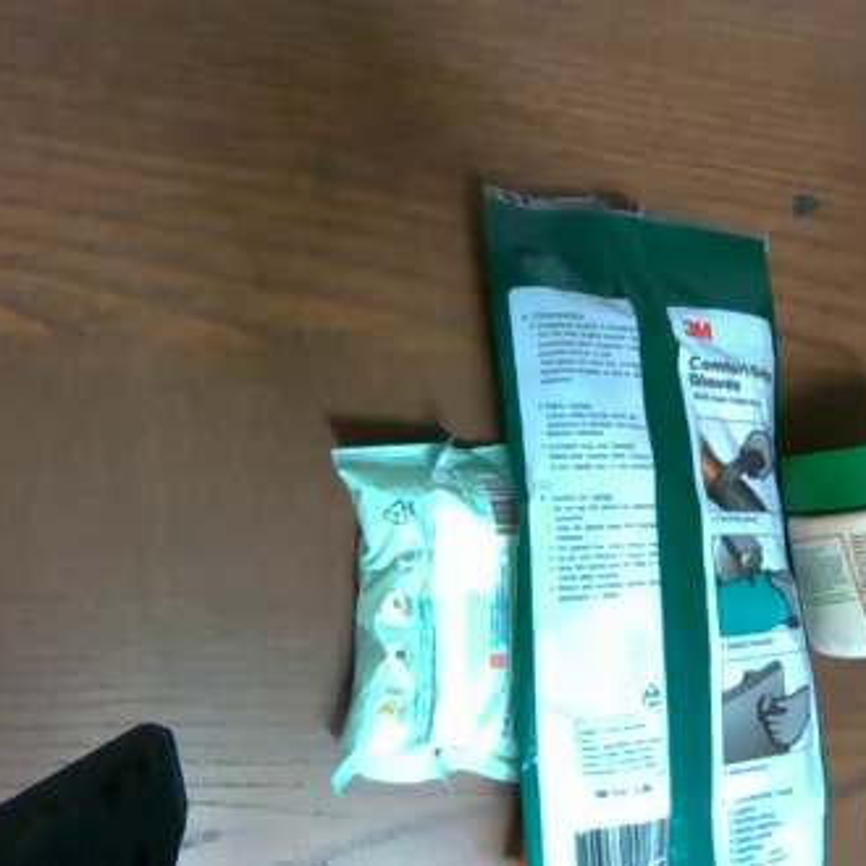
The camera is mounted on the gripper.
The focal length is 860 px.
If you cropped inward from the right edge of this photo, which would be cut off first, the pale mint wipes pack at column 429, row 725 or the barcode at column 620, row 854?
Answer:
the barcode
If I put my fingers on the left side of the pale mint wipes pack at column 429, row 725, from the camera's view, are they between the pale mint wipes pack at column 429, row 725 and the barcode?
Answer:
no
